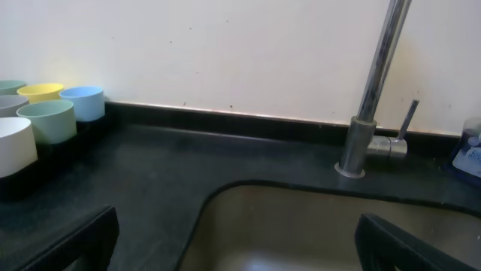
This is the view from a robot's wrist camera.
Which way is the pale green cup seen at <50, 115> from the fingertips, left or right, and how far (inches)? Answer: Roughly 11.5 inches left.
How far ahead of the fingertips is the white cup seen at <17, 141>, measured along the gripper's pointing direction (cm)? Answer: 19.7 centimeters.
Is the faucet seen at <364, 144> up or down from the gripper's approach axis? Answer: For pointing at the faucet seen at <364, 144>, the required vertical shift in the tool frame is down.
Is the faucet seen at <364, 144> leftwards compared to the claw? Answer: no
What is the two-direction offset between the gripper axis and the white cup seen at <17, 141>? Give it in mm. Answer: Move the gripper 291 millimeters left and 81 millimeters down.
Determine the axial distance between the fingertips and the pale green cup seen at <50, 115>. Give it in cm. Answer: 26.4 centimeters forward.
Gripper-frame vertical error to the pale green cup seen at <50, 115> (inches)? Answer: The gripper should go 2.8 inches down.
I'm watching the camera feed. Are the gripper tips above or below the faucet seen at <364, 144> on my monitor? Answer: In the photo, the gripper tips are below the faucet seen at <364, 144>.
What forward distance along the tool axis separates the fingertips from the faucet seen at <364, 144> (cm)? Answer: Approximately 25.4 centimeters.
